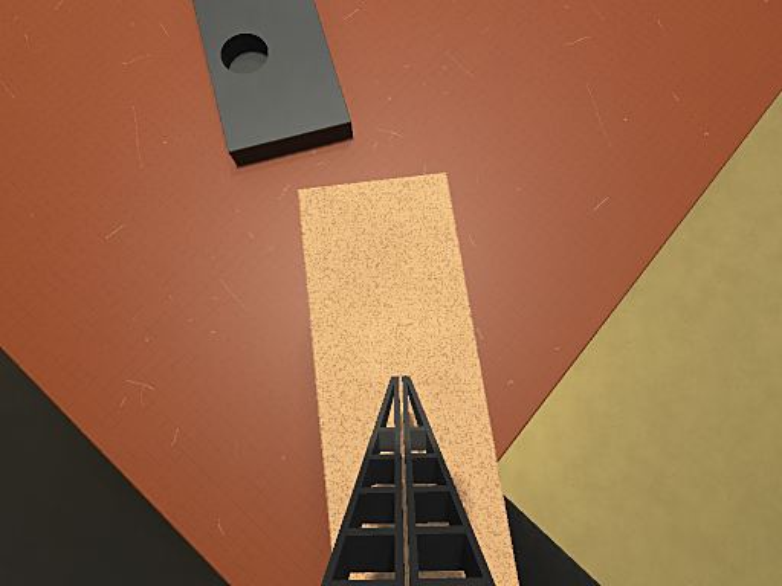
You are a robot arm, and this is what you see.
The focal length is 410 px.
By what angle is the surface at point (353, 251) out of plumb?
90 degrees.
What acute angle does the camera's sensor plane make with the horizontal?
12 degrees.
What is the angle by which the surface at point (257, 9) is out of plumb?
90 degrees.
